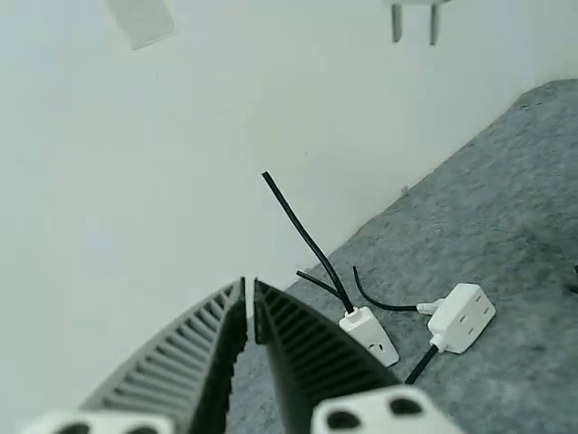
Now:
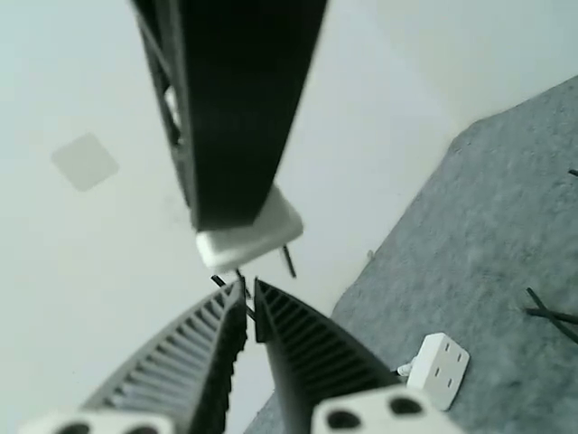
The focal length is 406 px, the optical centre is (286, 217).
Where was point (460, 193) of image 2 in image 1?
[519, 152]
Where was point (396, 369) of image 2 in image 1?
[414, 305]
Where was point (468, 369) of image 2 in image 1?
[491, 323]
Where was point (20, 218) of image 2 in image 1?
[72, 62]
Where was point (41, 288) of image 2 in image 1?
[84, 140]
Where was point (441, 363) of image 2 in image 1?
[468, 311]
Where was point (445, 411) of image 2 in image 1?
[459, 355]
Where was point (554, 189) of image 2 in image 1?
out of view
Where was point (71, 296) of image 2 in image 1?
[113, 155]
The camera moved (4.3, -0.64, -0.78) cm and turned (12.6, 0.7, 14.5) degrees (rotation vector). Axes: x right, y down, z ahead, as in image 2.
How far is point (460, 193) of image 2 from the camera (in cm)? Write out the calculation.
In image 1: (519, 152)
Lens distortion: small
Corrected for the turn = (519, 152) rotated by (-12.6, -0.7, -14.5) degrees = (495, 187)
Parallax in x = 495 - 460 = 35 px
Pixels from centre = 495 - 286 = 209 px
Depth = (focal length × move right - pixels from centre × move ahead) / parallax = (406 × 4.3 - 209 × (-0.78)) / 35 = (1745.8 - (-163.02)) / 35 = 1908.82 / 35 = 54.5 cm
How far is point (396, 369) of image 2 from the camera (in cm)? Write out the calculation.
In image 1: (414, 305)
Lens distortion: small
Corrected for the turn = (414, 305) rotated by (-12.6, -0.7, -14.5) degrees = (448, 365)
Parallax in x = 448 - 396 = 52 px
Pixels from centre = 448 - 286 = 162 px
Depth = (focal length × move right - pixels from centre × move ahead) / parallax = (406 × 4.3 - 162 × (-0.78)) / 52 = (1745.8 - (-126.36)) / 52 = 1872.16 / 52 = 36.0 cm
